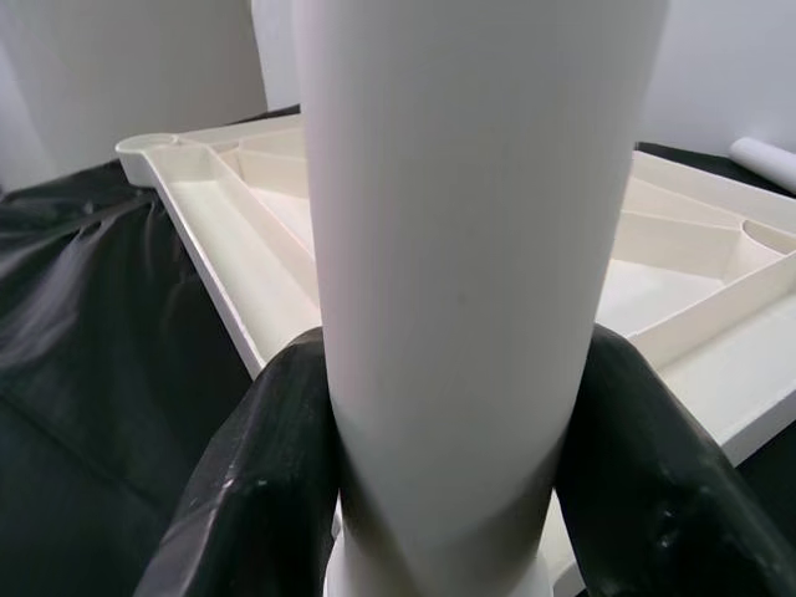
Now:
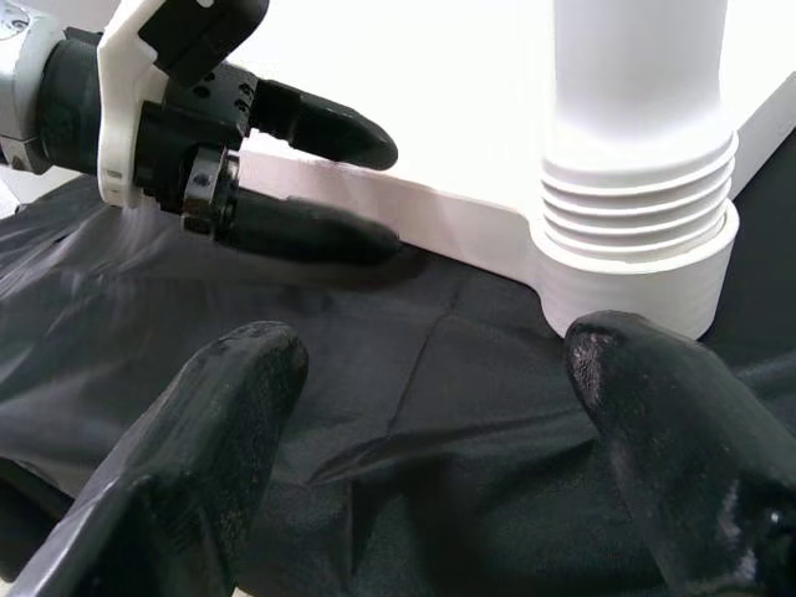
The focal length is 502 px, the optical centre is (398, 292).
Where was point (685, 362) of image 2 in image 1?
on the gripper
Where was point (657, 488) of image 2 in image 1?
on the gripper
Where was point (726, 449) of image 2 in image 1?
on the gripper
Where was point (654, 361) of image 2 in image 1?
on the gripper
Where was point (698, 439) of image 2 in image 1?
on the gripper
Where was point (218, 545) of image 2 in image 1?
on the gripper
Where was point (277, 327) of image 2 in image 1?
on the gripper
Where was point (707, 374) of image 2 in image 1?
on the gripper
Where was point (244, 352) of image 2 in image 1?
on the gripper
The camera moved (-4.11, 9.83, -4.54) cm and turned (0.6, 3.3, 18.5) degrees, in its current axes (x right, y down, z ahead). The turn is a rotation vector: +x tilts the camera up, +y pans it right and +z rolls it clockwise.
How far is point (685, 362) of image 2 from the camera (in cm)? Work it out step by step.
Same point in image 1: it moves with the camera, so can't triangulate
Estimated depth ≈ 6.9 cm
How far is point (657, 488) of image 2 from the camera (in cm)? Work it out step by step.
Same point in image 1: it moves with the camera, so can't triangulate
Estimated depth ≈ 7.0 cm
